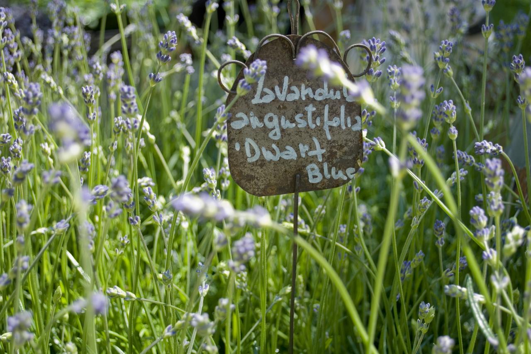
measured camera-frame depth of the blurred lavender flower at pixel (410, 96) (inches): 14
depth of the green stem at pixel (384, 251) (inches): 15
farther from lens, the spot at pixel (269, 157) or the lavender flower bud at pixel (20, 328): spot at pixel (269, 157)
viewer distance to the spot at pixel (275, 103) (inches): 21
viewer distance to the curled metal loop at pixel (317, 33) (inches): 22
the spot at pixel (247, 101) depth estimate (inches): 21
